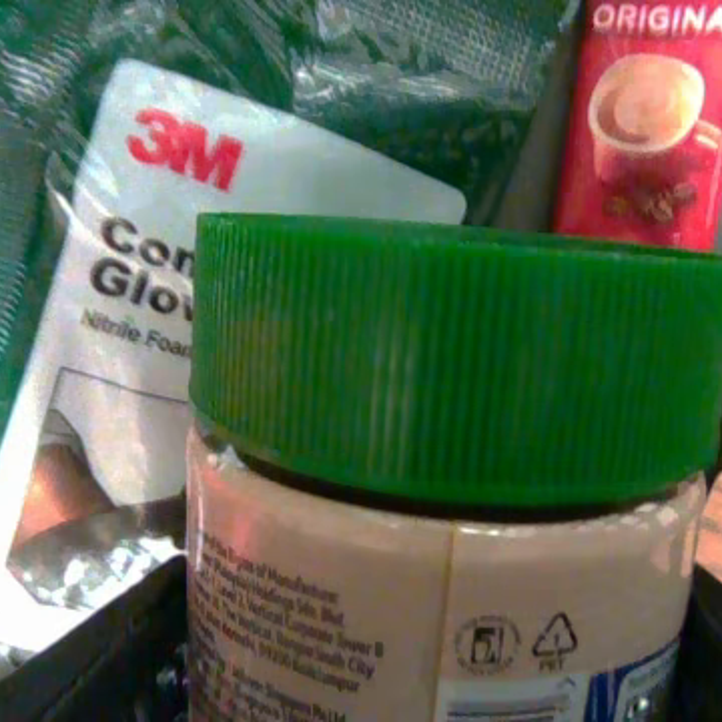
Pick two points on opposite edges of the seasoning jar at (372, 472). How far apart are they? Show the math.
Real size ≈ 5.5 cm
Endpoints: (190, 466), (703, 485)
Size in the image = √((703 − 190)² + (485 − 466)²) = 513 px
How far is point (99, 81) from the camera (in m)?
0.093
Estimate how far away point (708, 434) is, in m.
0.068
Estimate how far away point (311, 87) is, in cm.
10.0
